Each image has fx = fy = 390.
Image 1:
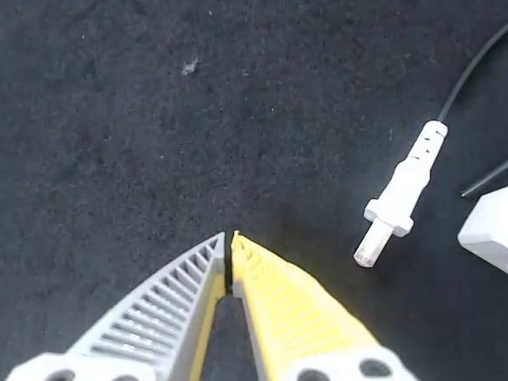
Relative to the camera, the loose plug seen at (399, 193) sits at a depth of 12.2 cm.
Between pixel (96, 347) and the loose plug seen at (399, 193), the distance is 9.4 cm.
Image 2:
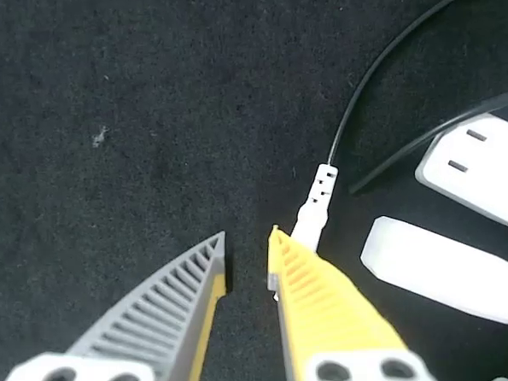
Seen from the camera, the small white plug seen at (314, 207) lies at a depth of 14.3 cm.
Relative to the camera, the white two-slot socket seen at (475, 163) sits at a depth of 13.5 cm.
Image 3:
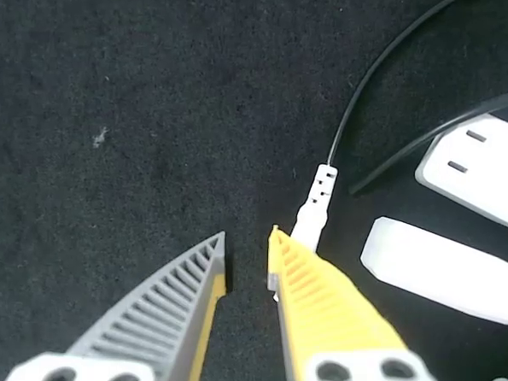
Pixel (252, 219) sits 16.3 cm from the camera.
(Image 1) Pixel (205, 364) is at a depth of 14.5 cm.
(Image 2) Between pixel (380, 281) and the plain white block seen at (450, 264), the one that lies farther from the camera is pixel (380, 281).
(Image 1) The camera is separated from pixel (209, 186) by 15.3 cm.
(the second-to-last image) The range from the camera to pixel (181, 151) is 16.3 cm.
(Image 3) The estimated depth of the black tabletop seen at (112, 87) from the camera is 16.4 cm.
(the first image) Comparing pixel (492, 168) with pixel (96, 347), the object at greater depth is pixel (492, 168).
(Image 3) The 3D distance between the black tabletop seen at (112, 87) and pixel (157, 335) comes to 11.6 cm.
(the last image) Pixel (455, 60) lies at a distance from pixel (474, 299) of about 9.0 cm.
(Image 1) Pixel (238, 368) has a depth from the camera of 14.3 cm.
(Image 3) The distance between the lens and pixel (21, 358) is 17.5 cm.
